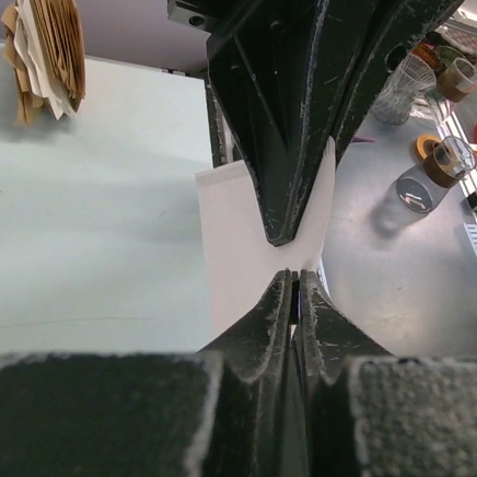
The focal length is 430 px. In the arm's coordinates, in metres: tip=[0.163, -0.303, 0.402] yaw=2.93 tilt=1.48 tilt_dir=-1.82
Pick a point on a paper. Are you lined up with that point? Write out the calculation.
Paper: pixel (244, 263)
Spot straight below the gripper: (160, 436)
Gap right in the image ≈ -0.007 m (measured in the arm's xy plane; from this camera angle, the point appears right of the landing spot)
Gap up in the image ≈ 0.028 m
Image right, in the arm's axes = (cos(yaw), sin(yaw)) = (cos(2.93), sin(2.93)) = (-0.978, 0.210)
Image up, in the arm's axes = (-sin(yaw), cos(yaw)) = (-0.210, -0.978)
Move = gap right · image right + gap up · image up = -0.007 · (-0.978, 0.210) + 0.028 · (-0.210, -0.978) = (0.001, -0.029) m
New position = tip + move = (0.163, -0.303) + (0.001, -0.029) = (0.164, -0.332) m
Distance to move = √(0.001² + (-0.029)²) = 0.029 m
Lined up (within 0.02 m)? 0.029 ≥ 0.02, so no
